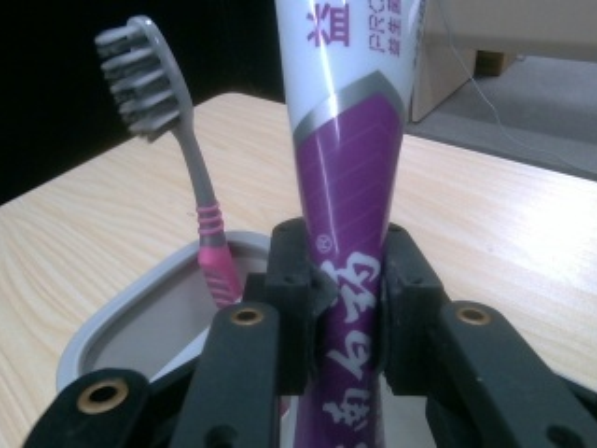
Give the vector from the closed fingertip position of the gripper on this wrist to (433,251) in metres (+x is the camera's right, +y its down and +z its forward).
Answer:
(0.085, 0.012, 0.169)

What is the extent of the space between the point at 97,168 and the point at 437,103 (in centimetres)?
159.9

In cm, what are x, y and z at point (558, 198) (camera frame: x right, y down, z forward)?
(19.7, -1.9, 30.6)

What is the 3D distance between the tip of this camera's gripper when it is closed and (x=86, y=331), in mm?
76

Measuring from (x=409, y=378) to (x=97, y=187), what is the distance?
1.324ft

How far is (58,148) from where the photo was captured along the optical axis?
59.8cm

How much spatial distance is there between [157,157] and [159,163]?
0.014 m

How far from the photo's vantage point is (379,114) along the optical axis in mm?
77

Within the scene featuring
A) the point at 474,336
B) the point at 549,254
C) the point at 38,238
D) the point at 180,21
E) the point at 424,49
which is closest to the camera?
the point at 474,336

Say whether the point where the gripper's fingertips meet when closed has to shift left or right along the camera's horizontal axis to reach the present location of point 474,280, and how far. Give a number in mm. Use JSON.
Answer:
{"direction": "right", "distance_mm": 104}

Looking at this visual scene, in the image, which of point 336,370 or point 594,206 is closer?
point 336,370

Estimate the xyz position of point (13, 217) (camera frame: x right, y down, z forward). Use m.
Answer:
(-0.273, -0.006, 0.386)

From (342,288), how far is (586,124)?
1.815 metres

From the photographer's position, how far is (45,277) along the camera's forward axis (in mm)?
314

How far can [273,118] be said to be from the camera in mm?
474

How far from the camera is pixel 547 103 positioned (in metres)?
1.653

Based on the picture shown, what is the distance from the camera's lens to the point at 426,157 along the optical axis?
14.61 inches

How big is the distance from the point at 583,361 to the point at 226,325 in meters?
0.221

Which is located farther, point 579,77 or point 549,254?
point 579,77

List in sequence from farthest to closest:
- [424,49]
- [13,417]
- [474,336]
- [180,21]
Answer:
[424,49]
[180,21]
[13,417]
[474,336]

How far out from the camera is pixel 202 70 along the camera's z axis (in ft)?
3.119

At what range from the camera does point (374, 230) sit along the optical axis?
8.0 centimetres

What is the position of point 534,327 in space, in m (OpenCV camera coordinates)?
(0.133, 0.058, 0.228)

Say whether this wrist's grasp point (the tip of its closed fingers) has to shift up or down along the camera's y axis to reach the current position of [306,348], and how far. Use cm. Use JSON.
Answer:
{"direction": "down", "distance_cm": 1.7}

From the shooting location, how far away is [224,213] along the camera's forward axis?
345 mm

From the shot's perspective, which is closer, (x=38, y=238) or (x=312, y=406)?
(x=312, y=406)

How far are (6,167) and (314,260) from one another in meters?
0.613
